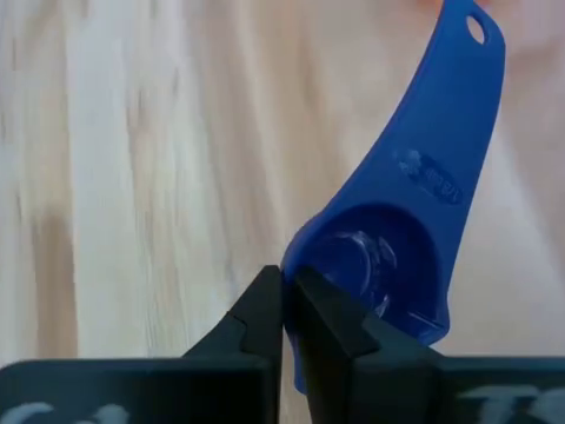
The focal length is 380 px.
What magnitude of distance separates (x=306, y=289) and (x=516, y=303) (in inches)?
5.91

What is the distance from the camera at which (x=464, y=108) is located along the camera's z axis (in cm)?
12.4

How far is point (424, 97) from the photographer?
4.68 inches

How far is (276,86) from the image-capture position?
0.25 m

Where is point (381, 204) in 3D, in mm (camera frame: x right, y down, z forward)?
(28, -2, 112)

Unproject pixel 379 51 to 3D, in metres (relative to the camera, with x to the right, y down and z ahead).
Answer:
(0.061, -0.103, 0.249)

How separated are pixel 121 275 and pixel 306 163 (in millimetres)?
129

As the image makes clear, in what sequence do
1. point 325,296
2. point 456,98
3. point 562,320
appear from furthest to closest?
point 562,320, point 456,98, point 325,296

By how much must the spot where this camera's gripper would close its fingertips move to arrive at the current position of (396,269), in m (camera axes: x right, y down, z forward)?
(0.034, -0.002, 0.011)

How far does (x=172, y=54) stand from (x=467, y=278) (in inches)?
9.39

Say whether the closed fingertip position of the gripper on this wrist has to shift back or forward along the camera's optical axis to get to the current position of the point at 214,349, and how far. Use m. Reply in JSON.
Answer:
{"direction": "back", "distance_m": 0.050}

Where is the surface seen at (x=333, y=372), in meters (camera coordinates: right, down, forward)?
(0.009, 0.028, 0.067)

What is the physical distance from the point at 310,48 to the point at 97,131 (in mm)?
157

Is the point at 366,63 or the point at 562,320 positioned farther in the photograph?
the point at 366,63

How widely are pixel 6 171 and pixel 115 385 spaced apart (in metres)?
0.29

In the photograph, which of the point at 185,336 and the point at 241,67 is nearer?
the point at 185,336

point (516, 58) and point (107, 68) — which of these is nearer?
point (516, 58)

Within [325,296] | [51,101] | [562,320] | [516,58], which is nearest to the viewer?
[325,296]

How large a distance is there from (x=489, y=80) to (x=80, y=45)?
290 mm

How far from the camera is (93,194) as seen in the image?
24.2cm

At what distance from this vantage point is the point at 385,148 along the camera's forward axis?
113 mm

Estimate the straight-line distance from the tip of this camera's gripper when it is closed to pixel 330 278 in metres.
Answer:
0.01

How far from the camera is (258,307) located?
0.08m

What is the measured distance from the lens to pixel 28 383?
3.3cm

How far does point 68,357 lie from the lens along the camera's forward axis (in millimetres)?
208

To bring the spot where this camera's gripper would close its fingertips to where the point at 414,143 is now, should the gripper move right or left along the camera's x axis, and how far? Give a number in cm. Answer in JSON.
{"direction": "right", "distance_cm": 3.8}

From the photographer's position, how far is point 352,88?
0.24 m
